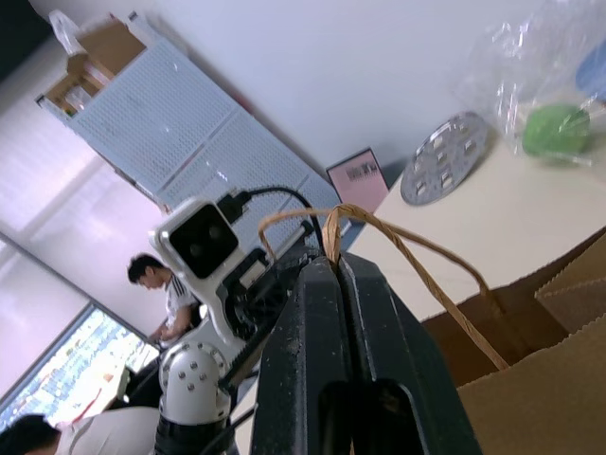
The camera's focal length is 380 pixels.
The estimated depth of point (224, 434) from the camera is 12.7 inches.
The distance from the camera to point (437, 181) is 26.2 inches.
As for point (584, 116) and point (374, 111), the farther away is point (374, 111).
